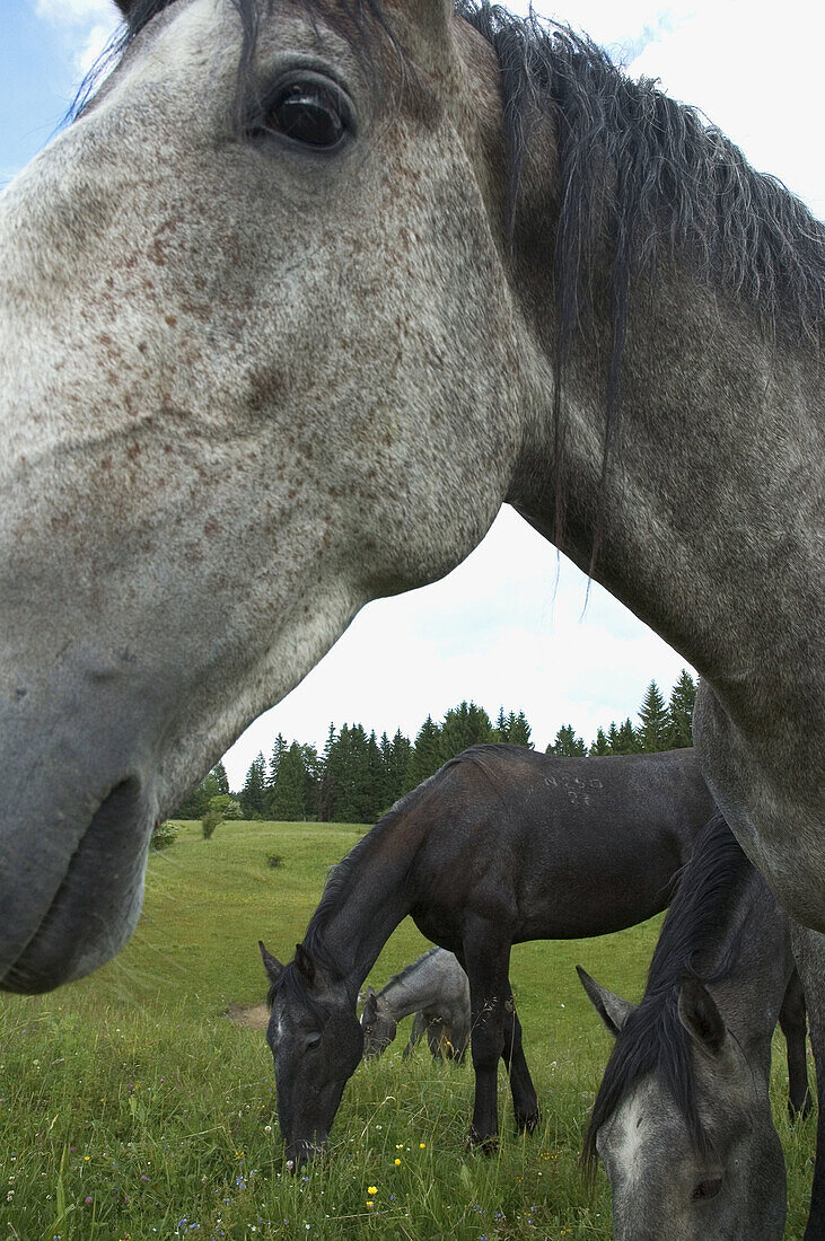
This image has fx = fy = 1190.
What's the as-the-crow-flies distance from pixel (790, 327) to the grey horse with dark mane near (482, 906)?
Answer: 2.79m
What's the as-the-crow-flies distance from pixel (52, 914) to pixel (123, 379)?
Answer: 0.73m
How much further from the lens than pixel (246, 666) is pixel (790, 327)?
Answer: 0.29m
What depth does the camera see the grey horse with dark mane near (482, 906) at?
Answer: 4.28m
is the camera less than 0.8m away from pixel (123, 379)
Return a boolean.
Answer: false
